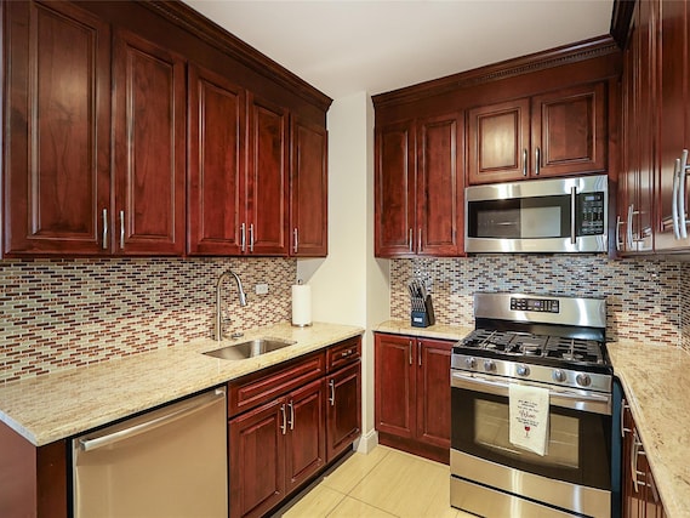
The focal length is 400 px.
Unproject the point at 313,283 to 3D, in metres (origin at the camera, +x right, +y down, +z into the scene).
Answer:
(-0.25, 0.19, 3.14)

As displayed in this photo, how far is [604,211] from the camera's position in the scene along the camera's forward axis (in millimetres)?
2250

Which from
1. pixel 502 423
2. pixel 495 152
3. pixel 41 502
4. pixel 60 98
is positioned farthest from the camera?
pixel 495 152

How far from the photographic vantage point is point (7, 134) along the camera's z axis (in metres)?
1.38

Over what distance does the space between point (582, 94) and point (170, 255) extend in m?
2.42

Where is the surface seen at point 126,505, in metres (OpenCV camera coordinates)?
(-0.78, 0.88, 1.44)

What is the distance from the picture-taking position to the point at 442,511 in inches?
88.8

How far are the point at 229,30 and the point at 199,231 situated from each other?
3.47ft

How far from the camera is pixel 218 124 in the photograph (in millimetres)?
2145

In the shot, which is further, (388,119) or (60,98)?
(388,119)

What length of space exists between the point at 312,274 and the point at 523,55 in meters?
2.02

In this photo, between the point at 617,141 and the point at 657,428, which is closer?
the point at 657,428

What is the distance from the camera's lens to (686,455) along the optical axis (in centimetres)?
110

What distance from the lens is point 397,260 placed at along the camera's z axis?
325 cm

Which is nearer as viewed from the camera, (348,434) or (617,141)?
(617,141)

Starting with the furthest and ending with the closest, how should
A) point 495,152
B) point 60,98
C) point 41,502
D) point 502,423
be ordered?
point 495,152, point 502,423, point 60,98, point 41,502

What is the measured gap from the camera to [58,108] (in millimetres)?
1513

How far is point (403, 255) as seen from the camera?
2919 millimetres

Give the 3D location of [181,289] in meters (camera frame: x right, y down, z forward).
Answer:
(-0.95, 0.17, 2.33)

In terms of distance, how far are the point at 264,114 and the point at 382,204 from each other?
1.05 meters

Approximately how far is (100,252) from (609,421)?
238 centimetres

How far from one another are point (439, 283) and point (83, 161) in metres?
2.36

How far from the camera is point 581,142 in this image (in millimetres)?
2337
